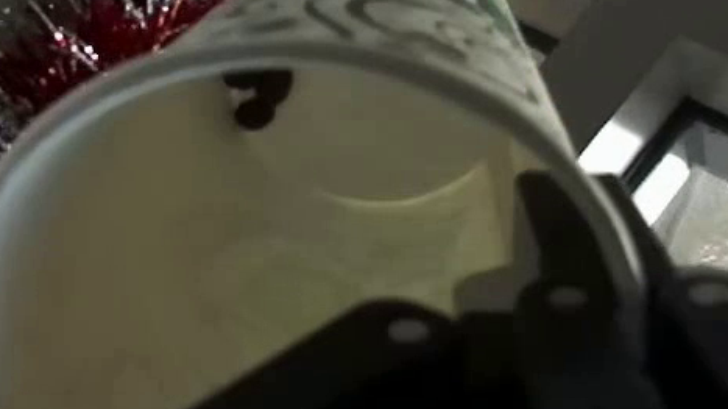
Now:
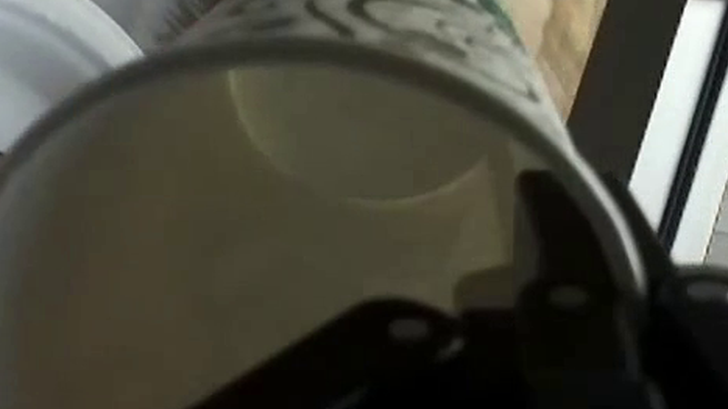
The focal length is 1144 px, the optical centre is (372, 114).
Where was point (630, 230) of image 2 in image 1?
on the gripper
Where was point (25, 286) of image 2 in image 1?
moved
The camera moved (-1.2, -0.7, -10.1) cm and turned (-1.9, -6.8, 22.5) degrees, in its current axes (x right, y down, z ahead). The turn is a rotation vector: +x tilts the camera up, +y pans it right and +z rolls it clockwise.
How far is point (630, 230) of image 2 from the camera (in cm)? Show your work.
Match in image 1: it moves with the camera, so can't triangulate
Estimated depth ≈ 14.5 cm
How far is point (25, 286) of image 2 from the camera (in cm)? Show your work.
Match in image 1: it moved, so can't triangulate
Estimated depth ≈ 16.8 cm
